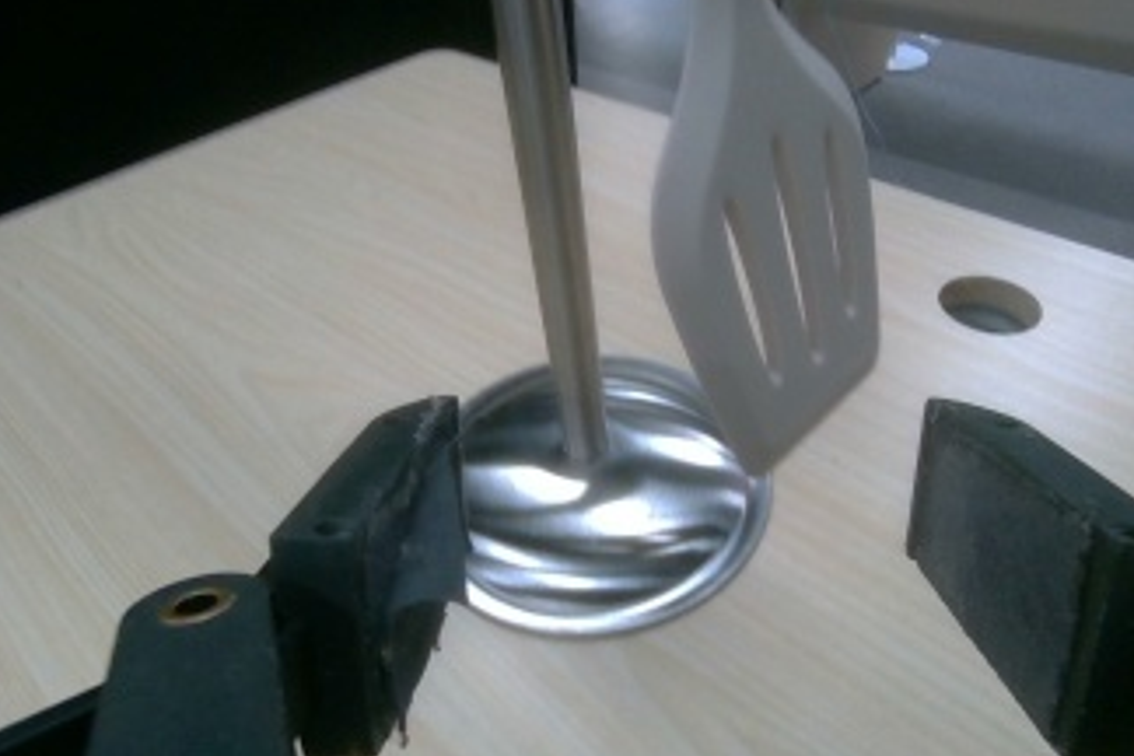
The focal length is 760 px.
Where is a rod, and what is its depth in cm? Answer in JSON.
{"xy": [540, 106], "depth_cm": 20.7}
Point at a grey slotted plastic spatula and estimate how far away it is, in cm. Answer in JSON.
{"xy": [761, 211], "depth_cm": 17.6}
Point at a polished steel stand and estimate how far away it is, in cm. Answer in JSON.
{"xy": [617, 505], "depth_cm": 30.1}
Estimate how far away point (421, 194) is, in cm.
49.9
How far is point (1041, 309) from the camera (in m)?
0.391
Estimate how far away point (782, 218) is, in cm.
18.2
